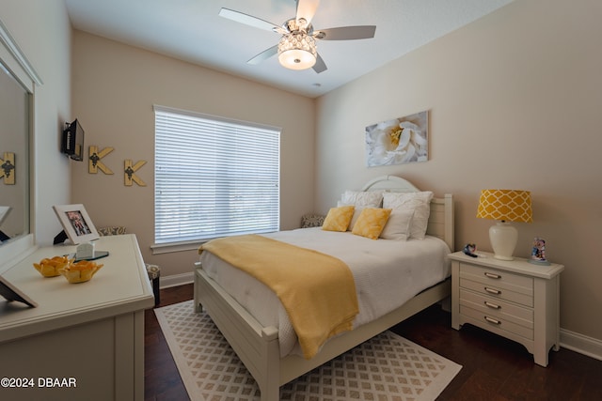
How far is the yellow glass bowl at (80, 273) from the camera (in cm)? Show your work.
Edges: (61, 272), (103, 265)
Physical span: about 16.4 cm
Apparent span = sqrt((103 - 61)^2 + (272 - 265)^2) = 43 px
Focal length: about 250 px
Distance = focal length * physical span / apparent span = 250 * 16.4 / 43 = 95.3 cm
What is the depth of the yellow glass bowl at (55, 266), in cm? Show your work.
Edges: (34, 268), (72, 260)
Physical span: about 15.6 cm
Apparent span = sqrt((72 - 34)^2 + (268 - 260)^2) = 39 px
Distance = focal length * physical span / apparent span = 250 * 15.6 / 39 = 100.0 cm
